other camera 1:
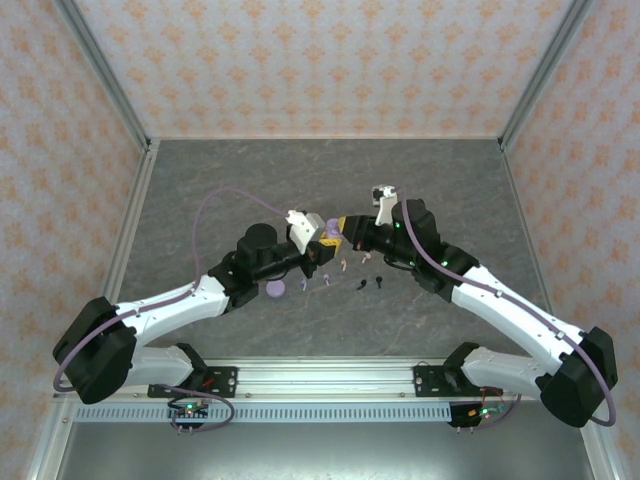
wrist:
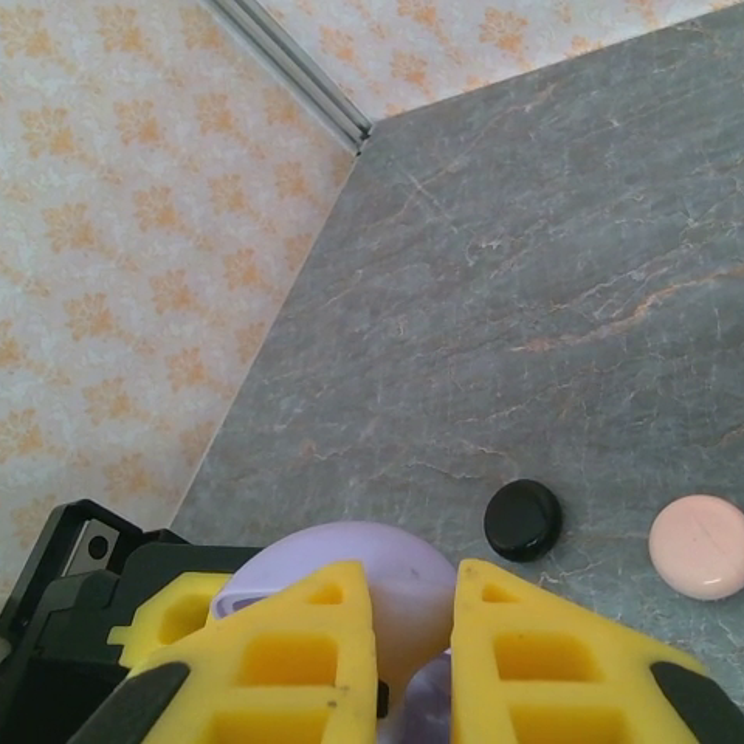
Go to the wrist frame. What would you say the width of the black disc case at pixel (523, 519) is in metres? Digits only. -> 0.047
